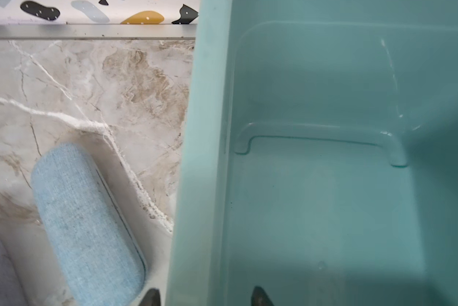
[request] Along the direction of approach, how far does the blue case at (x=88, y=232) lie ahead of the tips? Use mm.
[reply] Still 102mm.
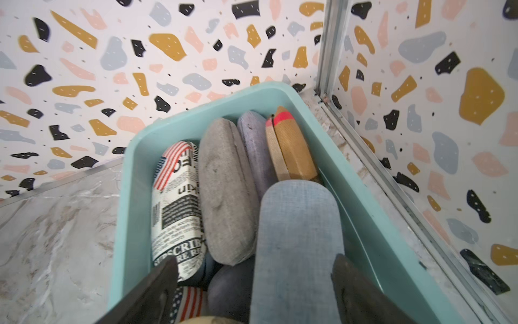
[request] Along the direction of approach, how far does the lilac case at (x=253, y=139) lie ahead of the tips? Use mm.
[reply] Still 140mm.
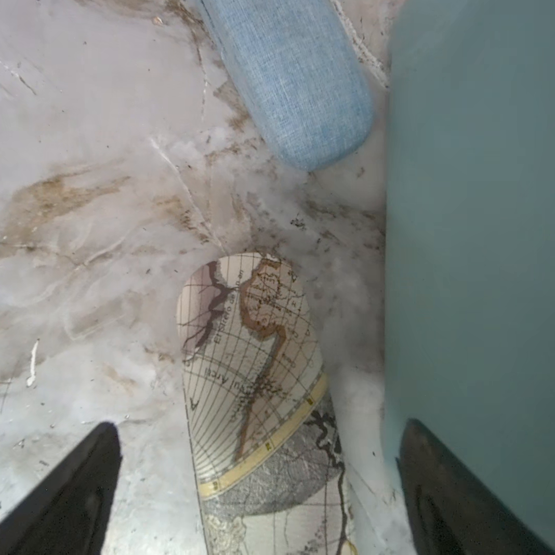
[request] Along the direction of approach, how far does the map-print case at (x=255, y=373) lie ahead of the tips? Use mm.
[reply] Still 41mm.
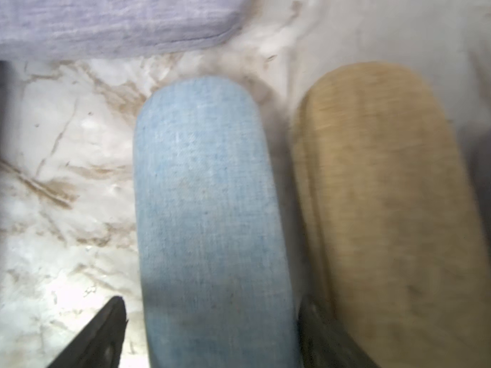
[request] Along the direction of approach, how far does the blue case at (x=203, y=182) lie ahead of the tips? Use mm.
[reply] Still 16mm.
